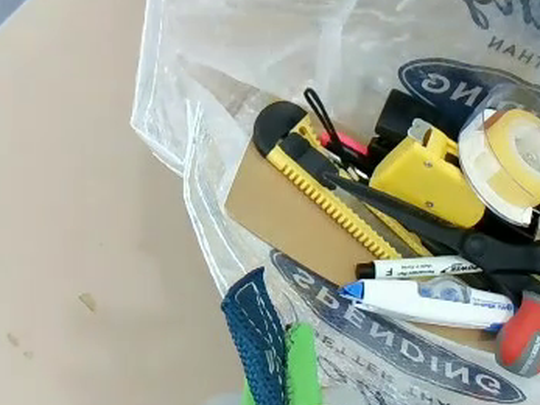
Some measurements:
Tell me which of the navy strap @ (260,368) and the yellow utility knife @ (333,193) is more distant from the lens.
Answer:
The yellow utility knife
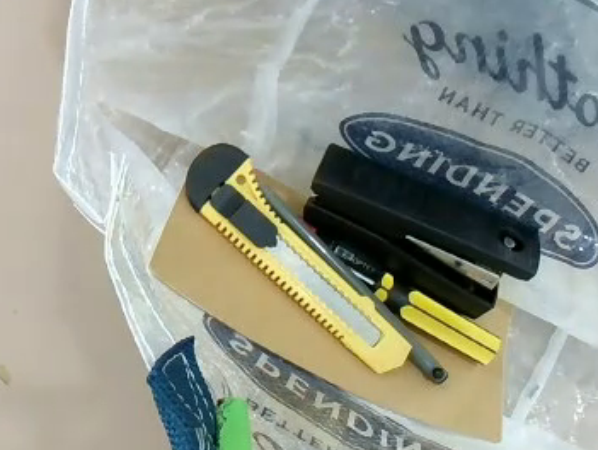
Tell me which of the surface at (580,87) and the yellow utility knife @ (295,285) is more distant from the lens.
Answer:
The yellow utility knife @ (295,285)
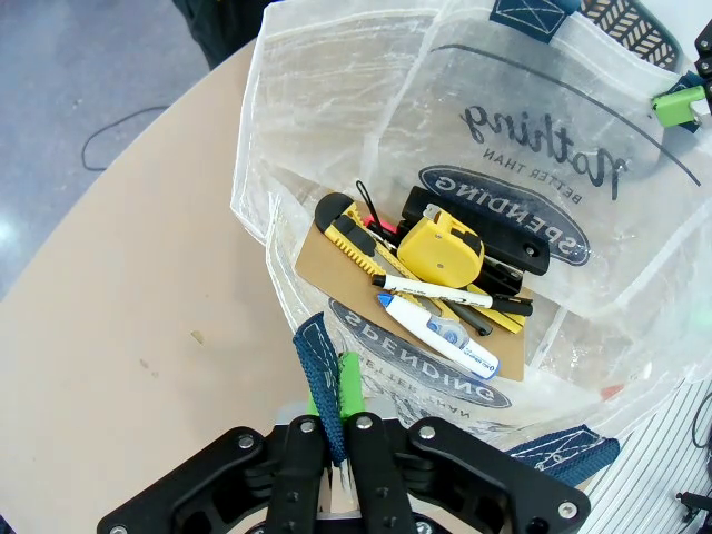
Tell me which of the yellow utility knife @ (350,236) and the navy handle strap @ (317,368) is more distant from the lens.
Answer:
The yellow utility knife
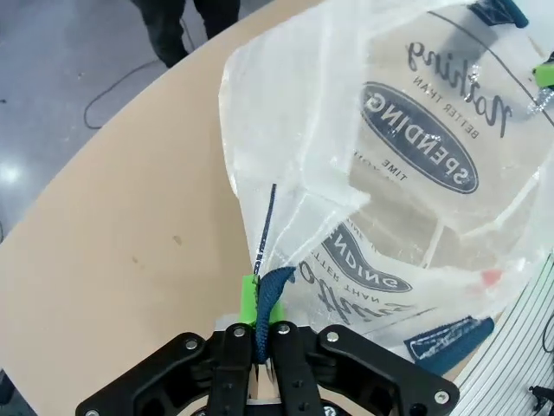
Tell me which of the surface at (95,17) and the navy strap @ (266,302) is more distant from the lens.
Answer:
The surface at (95,17)
